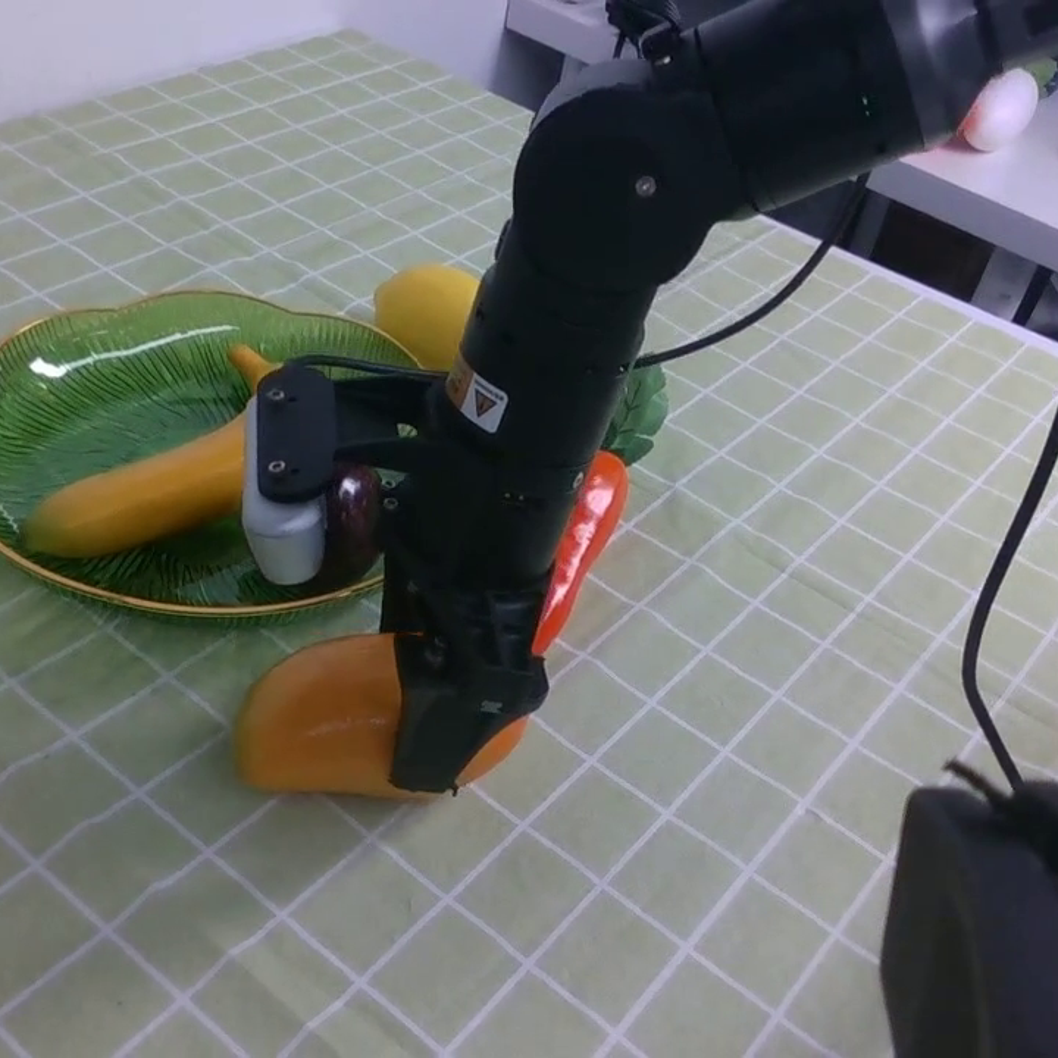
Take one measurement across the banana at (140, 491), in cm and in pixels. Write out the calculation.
True span ≈ 3.5 cm
Edge pixels: (129, 465), (160, 538)
Span in the image = √((160 - 129)² + (538 - 465)²) = 79 px
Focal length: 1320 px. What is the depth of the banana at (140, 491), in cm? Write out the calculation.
Depth = focal length × true span / span in the image = 1320 × 3.5 / 79 = 58.5 cm
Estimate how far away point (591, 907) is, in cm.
49.4
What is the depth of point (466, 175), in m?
0.923
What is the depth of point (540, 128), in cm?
36.3
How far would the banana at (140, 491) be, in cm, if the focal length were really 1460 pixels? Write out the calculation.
Depth = focal length × true span / span in the image = 1460 × 3.5 / 79 = 64.7 cm
